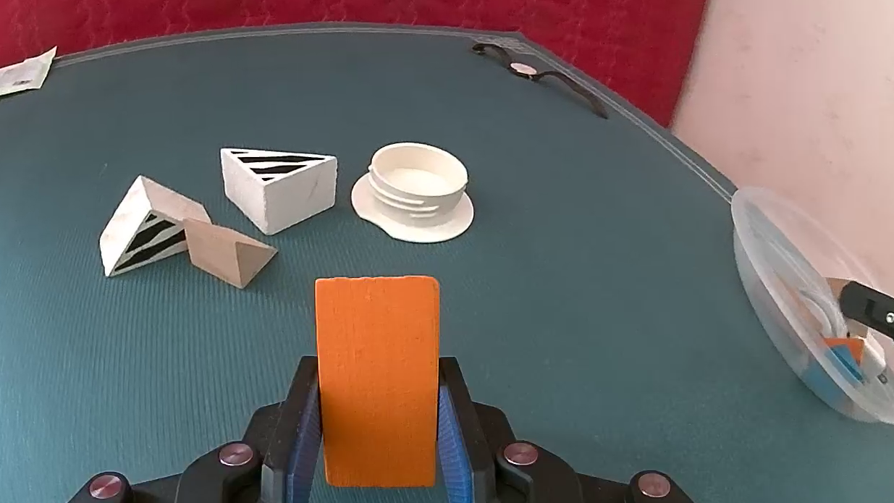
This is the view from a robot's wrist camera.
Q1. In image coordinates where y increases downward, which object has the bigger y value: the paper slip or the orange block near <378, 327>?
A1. the orange block

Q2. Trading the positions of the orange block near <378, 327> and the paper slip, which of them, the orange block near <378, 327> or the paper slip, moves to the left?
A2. the orange block

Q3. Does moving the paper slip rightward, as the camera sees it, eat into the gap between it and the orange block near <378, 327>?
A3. yes

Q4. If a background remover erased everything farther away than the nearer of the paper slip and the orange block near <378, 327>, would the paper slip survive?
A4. no

